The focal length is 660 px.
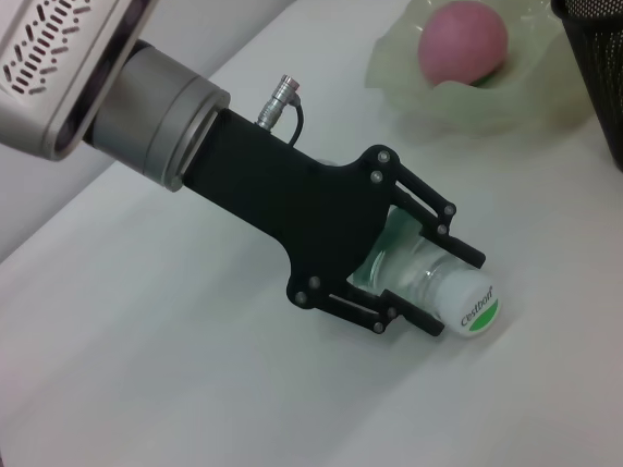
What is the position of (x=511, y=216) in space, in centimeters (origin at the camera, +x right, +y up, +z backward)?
(11.9, 1.0, -39.1)

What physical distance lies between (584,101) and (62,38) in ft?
1.031

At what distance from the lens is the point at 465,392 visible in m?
0.319

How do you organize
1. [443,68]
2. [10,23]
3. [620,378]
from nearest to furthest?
[10,23], [620,378], [443,68]

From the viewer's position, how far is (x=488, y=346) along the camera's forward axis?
331mm

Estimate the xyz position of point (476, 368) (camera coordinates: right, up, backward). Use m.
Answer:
(0.082, -0.067, -0.326)

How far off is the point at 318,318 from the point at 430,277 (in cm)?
11.1

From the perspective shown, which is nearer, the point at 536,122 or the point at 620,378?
the point at 620,378

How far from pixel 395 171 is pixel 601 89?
115 mm

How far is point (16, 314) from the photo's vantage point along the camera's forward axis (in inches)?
26.96

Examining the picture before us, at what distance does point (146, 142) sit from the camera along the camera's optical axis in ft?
0.917

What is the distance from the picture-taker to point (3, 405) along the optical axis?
56.2cm

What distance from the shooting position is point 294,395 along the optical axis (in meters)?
0.382

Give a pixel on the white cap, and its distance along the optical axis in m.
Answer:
(475, 306), 0.324 m

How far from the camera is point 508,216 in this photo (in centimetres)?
39.2

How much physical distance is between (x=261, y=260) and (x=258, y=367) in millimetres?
109

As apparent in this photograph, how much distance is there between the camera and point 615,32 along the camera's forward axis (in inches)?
11.48

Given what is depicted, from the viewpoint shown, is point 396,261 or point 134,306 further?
point 134,306
